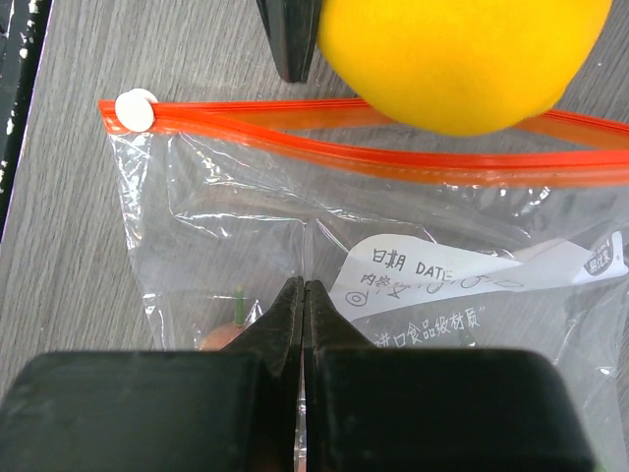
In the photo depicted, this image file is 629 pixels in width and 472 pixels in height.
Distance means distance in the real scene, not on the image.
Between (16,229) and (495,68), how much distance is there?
9.07 inches

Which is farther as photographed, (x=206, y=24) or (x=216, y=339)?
(x=216, y=339)

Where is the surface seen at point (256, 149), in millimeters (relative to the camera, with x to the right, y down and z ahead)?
(-26, -44, 190)

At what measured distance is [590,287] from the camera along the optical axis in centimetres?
21.4

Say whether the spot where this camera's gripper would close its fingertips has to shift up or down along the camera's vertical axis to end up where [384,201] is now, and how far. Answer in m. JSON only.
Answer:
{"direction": "up", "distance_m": 0.038}

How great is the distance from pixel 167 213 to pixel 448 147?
148 millimetres

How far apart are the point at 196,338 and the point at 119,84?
0.14m

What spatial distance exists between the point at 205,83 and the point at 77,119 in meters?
0.07

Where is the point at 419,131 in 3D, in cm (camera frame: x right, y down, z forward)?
(5.5, -5.5, 19.4)

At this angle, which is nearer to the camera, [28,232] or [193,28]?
[193,28]

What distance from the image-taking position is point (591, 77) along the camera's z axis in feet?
0.62

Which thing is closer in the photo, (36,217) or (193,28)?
(193,28)

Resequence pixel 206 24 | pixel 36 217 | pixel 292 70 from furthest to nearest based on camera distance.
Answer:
pixel 36 217 → pixel 206 24 → pixel 292 70

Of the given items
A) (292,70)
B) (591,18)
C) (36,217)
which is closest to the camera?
(591,18)

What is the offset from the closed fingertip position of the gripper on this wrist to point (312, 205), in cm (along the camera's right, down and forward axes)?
(0.4, -3.6, 5.0)

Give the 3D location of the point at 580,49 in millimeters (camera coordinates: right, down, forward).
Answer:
(62, -43, 87)

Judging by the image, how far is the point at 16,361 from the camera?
221mm

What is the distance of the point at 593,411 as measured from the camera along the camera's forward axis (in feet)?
0.78

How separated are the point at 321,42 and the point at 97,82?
0.452 feet

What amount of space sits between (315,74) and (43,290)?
7.32 inches

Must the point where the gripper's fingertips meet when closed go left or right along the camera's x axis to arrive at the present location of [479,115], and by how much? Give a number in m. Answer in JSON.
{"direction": "right", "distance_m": 0.045}

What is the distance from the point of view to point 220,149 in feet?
0.63

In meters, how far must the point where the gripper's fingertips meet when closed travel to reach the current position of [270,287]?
0.07

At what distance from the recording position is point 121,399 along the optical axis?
0.03m

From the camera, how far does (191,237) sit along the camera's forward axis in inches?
8.01

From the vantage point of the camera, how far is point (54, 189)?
0.645ft

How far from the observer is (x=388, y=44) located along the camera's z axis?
0.09 m
